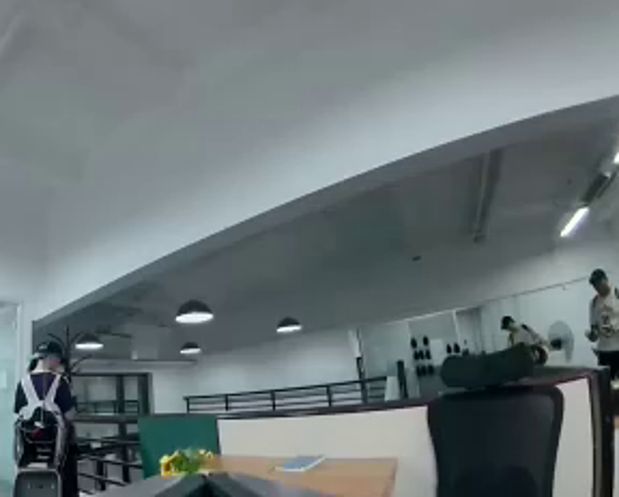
- dist the surface at [267, 455] to the surface at [213, 123]: 2.27 m.
- closer to camera (the surface at [299, 91] vs the surface at [157, 472]): The surface at [157, 472].
- the surface at [213, 123] distance to camera: 2.38 m.
- the surface at [448, 424] depth estimate: 1.20 m.
